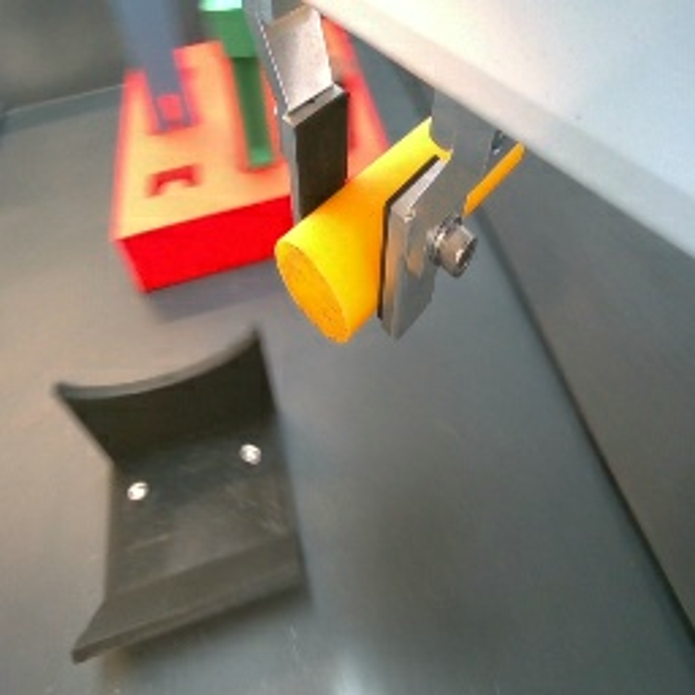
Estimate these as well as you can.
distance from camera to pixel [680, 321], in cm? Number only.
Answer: 25.6
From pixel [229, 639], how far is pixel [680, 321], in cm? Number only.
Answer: 30.6
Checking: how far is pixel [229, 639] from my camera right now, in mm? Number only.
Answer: 245
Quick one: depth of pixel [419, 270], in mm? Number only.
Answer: 113
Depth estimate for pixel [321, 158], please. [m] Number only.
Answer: 0.132
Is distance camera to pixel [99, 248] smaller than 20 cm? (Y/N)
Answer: N
